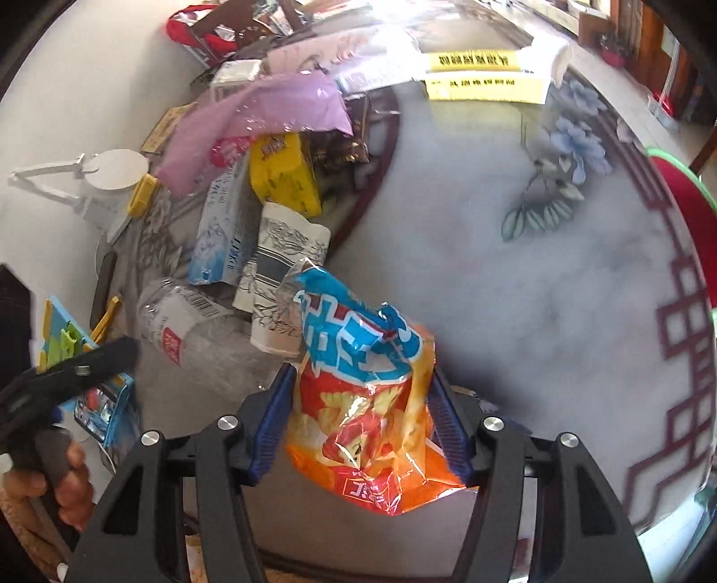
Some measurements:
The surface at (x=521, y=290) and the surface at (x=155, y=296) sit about 23.5cm from each other.
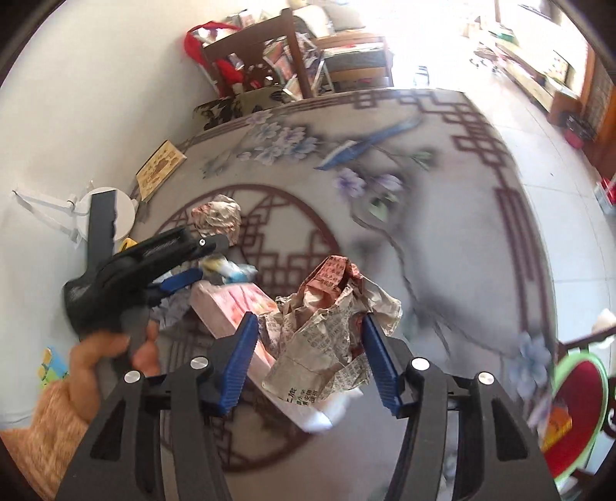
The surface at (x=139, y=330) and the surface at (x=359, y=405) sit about 20.2cm from each other.
